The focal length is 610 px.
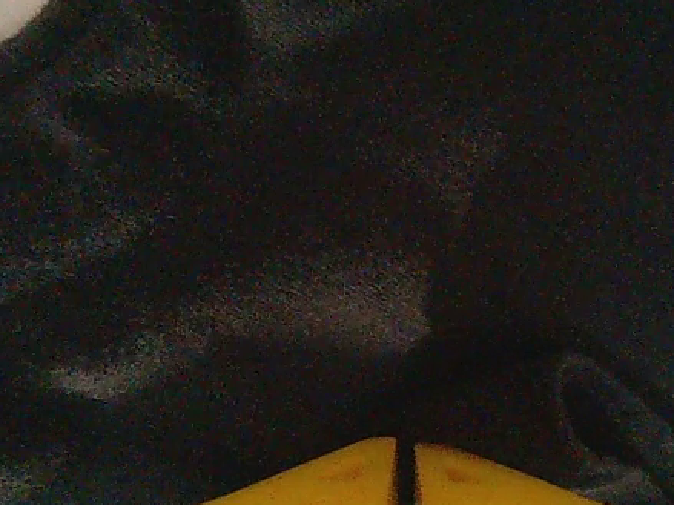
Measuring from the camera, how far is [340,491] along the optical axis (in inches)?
2.90

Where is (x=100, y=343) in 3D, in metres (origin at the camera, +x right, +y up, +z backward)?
(-0.041, -0.016, -0.111)

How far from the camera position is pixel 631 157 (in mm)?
102

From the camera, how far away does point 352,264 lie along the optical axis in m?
0.106

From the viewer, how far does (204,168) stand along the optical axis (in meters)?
0.108

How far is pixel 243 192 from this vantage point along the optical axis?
108mm

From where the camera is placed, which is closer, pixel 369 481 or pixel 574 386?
pixel 369 481

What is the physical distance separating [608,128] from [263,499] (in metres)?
0.081

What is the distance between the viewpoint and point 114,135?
0.106 metres

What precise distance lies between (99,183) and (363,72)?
0.162 ft

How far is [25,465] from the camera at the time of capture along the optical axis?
0.363 feet

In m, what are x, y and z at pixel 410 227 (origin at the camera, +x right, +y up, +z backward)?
(0.013, 0.004, -0.106)

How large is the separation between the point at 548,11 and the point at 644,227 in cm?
4.1

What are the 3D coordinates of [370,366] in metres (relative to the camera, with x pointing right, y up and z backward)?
(0.006, -0.021, -0.110)

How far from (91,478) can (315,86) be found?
0.260 feet

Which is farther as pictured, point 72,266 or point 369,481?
point 72,266

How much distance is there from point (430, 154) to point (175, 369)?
59mm

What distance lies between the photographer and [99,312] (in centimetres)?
11.1

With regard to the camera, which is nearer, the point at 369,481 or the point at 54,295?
the point at 369,481

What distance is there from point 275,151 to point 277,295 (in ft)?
0.082

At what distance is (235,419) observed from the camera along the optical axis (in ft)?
0.370
